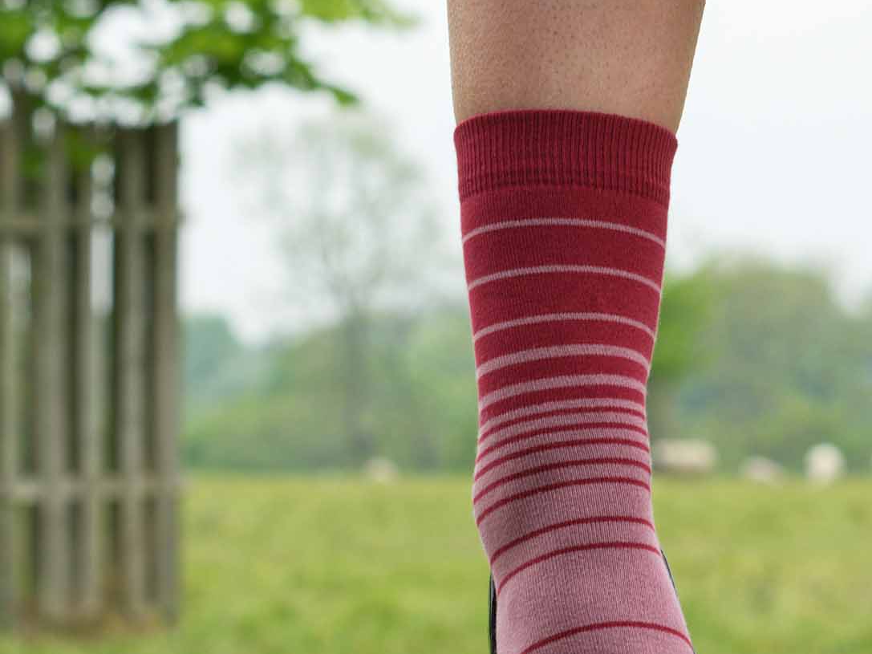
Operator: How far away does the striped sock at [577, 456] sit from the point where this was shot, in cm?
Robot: roughly 100.8 cm
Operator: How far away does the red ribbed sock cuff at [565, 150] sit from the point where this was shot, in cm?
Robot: roughly 101.0 cm
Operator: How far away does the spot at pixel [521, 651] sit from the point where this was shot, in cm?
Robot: roughly 100.9 cm
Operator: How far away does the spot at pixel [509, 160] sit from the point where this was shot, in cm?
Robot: roughly 101.8 cm
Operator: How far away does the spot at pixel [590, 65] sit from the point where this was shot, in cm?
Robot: roughly 101.0 cm
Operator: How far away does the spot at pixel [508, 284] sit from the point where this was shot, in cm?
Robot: roughly 101.7 cm
